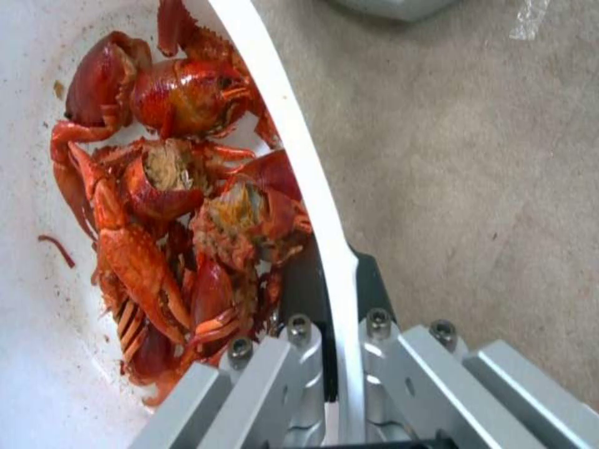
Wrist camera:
Query: From the camera, how far is the spot at x=60, y=54?
Result: 149 millimetres or so.
Query: Depth estimate for the spot at x=10, y=257, please.
Result: Its depth is about 169 millimetres.
Query: What depth does the camera see the spot at x=496, y=271 at?
Result: About 660 millimetres from the camera.
Query: Distance of the spot at x=412, y=68 from the lens?
Result: I'd estimate 698 millimetres.
Query: what's the real distance the spot at x=10, y=257 to the spot at x=399, y=100
Result: That's roughly 713 millimetres.
Query: Estimate the camera's range to the spot at x=522, y=259.
Result: Around 645 millimetres.
Query: So how far away from us is the spot at x=579, y=343 in this picture?
Result: Its depth is about 619 millimetres.
